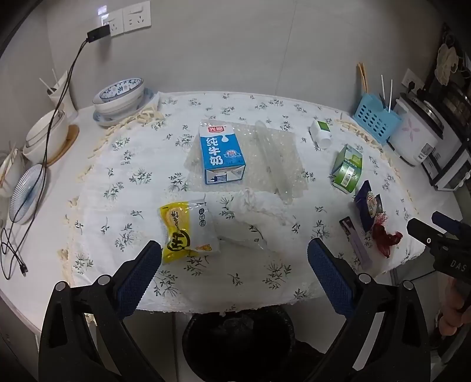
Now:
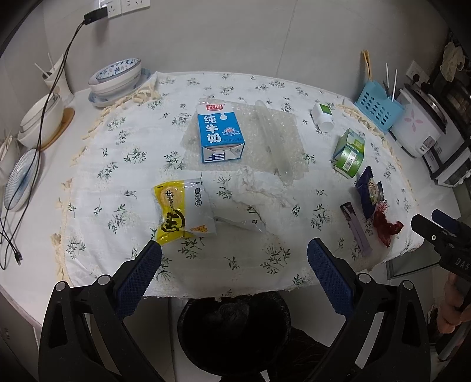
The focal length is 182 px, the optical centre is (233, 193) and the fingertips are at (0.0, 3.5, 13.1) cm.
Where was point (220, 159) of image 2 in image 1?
[223, 181]
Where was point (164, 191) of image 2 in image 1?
[169, 212]
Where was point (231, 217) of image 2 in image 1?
[234, 237]
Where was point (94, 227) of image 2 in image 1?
[102, 245]
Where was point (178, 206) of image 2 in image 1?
[183, 226]
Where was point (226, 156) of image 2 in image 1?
[228, 177]
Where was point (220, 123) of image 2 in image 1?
[222, 146]
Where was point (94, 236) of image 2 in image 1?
[101, 254]
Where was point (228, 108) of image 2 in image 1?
[229, 130]
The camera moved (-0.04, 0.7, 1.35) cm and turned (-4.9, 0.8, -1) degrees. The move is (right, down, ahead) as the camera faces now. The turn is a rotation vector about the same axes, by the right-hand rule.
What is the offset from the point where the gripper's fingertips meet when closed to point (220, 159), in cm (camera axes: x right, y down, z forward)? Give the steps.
Same point in image 1: (223, 181)
Lens distortion: small
Without the rotation = (223, 181) rotated by (4.9, -0.8, 1) degrees = (221, 165)
Disparity in y = 165 - 159 = 6 px, too small to triangulate
Depth by eye ≈ 29.4 cm
Right of the camera = (x - centre x) · depth / focal length = (220 - 233) · 29.4 / 182 = -2.1 cm
Down from the camera = (y - centre y) · depth / focal length = (159 - 193) · 29.4 / 182 = -5.5 cm
From the fingertips = (right, down, depth) - fingertips = (-2.1, -5.5, 29.4) - (0.0, 3.5, 13.1) = (-2.1, -9.0, 16.3) cm
Between the fingers? no
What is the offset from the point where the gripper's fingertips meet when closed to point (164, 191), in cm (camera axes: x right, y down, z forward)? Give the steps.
Same point in image 1: (169, 212)
Lens distortion: small
Without the rotation = (169, 212) rotated by (4.9, -0.8, 1) degrees = (166, 195)
Disparity in y = 195 - 191 = 4 px, too small to triangulate
Depth by eye ≈ 25.4 cm
Right of the camera ≈ -10.3 cm
Down from the camera ≈ -0.3 cm
From the fingertips = (right, down, depth) - fingertips = (-10.3, -0.3, 25.4) - (0.0, 3.5, 13.1) = (-10.3, -3.8, 12.3) cm
Between the fingers? no
